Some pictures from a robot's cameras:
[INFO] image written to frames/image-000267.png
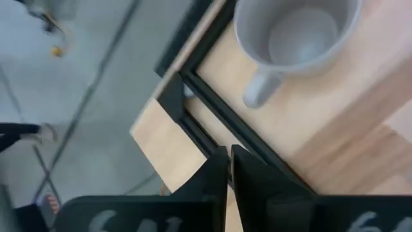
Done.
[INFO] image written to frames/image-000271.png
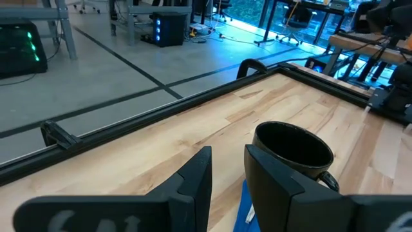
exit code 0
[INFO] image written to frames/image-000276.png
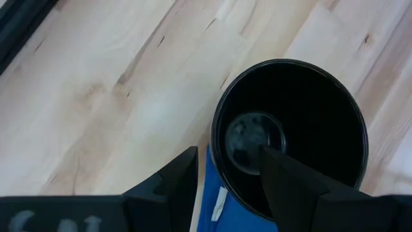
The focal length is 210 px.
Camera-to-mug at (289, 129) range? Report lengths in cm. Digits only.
20.9
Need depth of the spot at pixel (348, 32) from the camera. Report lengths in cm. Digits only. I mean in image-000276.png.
24.7
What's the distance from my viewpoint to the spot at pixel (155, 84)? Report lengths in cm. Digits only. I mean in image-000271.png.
241.5
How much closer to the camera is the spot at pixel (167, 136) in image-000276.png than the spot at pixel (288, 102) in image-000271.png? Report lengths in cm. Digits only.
38.8
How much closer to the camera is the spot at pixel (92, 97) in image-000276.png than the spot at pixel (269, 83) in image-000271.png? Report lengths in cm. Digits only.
49.4
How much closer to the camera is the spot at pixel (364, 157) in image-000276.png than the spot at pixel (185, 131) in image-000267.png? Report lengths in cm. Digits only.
18.5
